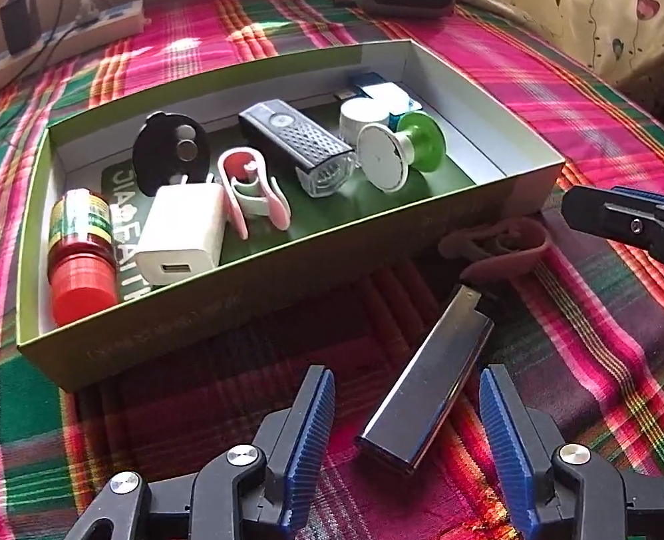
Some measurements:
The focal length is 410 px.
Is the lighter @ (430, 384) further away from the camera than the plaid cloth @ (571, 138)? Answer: no
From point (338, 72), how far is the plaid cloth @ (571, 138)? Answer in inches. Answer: around 6.7 in
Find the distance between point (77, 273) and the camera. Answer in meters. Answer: around 0.127 m
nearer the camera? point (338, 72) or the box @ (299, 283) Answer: the box @ (299, 283)
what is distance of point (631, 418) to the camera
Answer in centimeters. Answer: around 12.4 cm
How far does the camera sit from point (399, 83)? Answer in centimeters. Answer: around 26.7 cm
